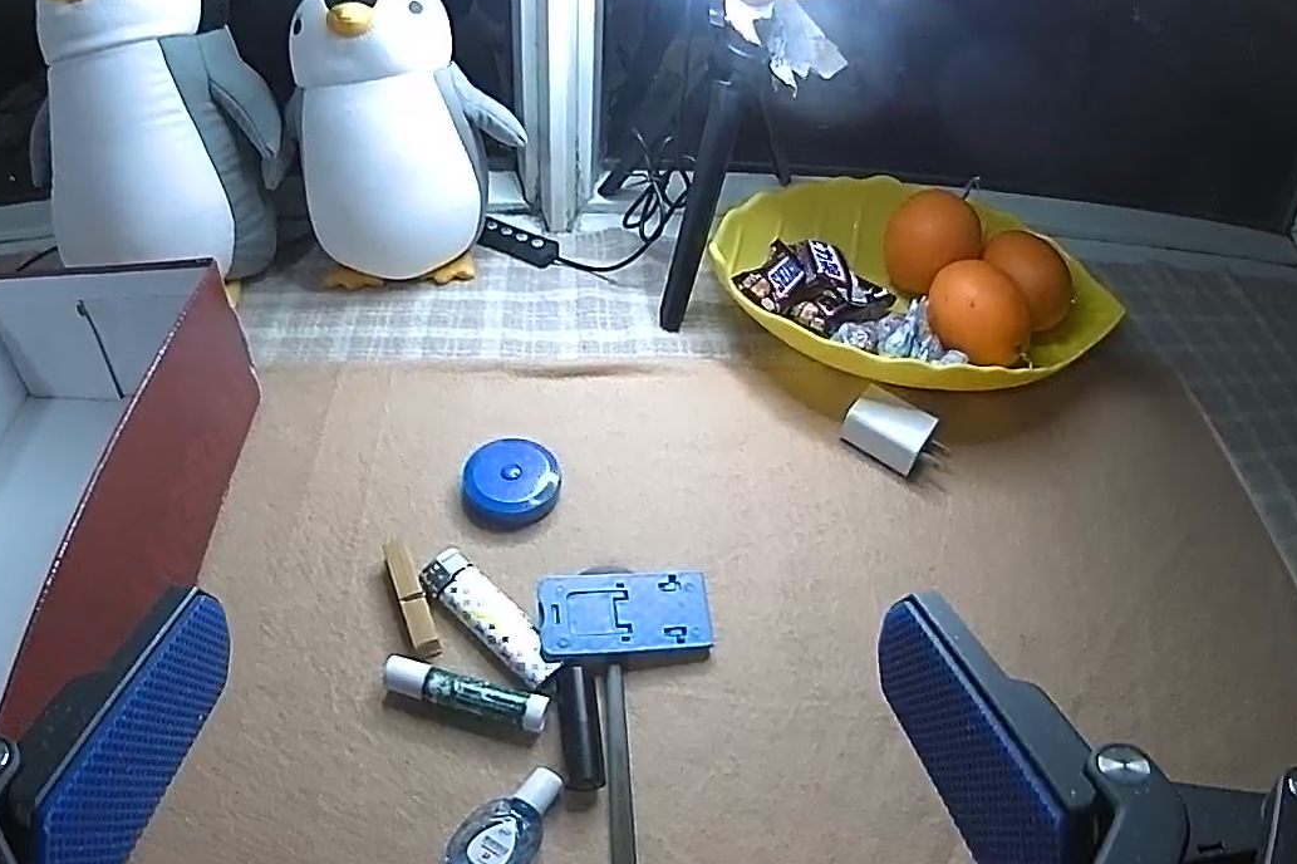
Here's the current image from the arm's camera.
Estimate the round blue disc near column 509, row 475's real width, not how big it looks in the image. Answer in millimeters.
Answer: 50 millimeters
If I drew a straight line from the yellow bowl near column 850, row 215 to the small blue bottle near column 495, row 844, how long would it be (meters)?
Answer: 0.481 meters
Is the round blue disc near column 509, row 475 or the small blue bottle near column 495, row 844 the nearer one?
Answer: The small blue bottle
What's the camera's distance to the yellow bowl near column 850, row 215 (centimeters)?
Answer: 54.2 centimeters
